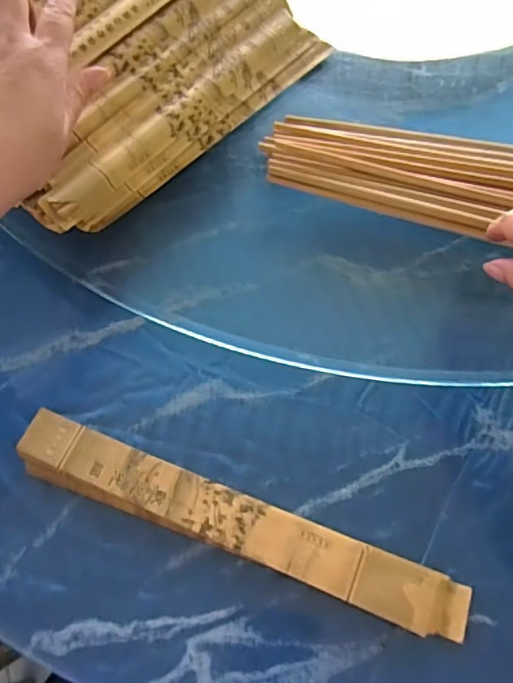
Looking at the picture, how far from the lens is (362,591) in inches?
13.17

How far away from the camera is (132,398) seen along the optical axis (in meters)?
0.396

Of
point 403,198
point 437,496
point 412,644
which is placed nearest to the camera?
point 412,644

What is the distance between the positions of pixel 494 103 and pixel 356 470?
12.77 inches

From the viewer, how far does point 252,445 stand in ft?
1.263

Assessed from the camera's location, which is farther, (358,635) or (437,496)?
(437,496)

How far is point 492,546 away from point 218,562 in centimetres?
16.8

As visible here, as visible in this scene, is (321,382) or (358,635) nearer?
(358,635)

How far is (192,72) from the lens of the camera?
44.0 cm

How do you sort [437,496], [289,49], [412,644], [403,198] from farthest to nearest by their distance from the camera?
[289,49] → [403,198] → [437,496] → [412,644]

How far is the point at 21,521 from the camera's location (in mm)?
361

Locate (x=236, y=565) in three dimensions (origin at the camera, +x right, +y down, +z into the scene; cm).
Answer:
(-1.2, 13.5, 35.2)

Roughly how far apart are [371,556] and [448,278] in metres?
0.210

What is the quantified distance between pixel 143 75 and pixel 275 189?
0.129m

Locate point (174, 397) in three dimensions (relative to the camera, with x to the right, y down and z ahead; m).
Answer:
(-0.057, 0.038, 0.398)

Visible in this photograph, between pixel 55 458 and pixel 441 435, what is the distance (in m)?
0.250

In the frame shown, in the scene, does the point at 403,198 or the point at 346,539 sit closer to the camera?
the point at 346,539

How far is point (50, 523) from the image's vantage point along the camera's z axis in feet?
1.180

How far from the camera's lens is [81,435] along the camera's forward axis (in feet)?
1.216

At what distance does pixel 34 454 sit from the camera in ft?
1.192

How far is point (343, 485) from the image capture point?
14.75 inches

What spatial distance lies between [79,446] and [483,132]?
388 mm

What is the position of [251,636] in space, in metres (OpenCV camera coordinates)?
(-0.003, 0.170, 0.336)
